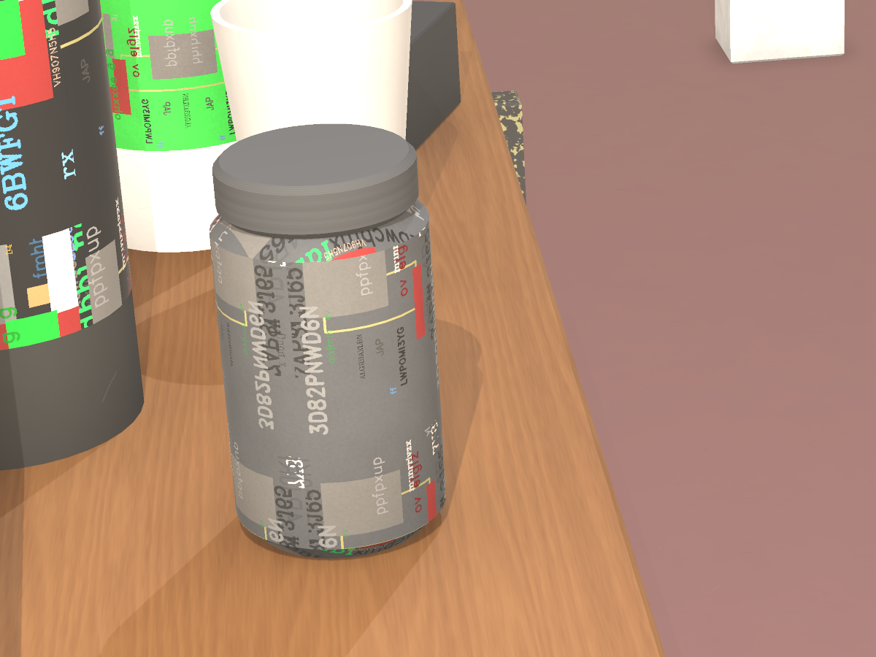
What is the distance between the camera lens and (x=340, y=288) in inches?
26.71

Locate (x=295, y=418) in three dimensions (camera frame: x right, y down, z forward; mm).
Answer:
(-39, 25, 694)

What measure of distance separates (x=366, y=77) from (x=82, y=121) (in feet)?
0.442

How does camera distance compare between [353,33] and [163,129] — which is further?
[163,129]

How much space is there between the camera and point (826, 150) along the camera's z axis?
346.7 centimetres

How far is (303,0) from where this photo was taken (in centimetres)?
91.5

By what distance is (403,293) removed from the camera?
0.689 metres

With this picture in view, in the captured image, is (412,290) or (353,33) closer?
(412,290)

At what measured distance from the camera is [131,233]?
95.1 cm

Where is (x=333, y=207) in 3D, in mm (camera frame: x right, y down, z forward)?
(-28, -32, 672)

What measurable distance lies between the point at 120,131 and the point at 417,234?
0.274 meters

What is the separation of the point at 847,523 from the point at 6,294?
5.868 ft

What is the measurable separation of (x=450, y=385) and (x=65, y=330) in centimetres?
12.9

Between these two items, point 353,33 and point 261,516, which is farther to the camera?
point 353,33

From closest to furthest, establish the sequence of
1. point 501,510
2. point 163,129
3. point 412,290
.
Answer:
1. point 412,290
2. point 501,510
3. point 163,129

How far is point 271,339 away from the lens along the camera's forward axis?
2.254ft

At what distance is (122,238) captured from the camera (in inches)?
31.26

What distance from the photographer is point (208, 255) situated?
3.094 ft

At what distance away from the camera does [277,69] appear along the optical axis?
86.0 cm

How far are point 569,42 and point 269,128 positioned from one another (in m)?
3.173

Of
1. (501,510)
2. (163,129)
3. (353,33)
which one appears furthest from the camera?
(163,129)

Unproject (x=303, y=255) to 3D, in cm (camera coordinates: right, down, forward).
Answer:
(-3.6, -1.9, 67.6)

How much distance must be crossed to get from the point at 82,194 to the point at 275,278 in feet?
0.368
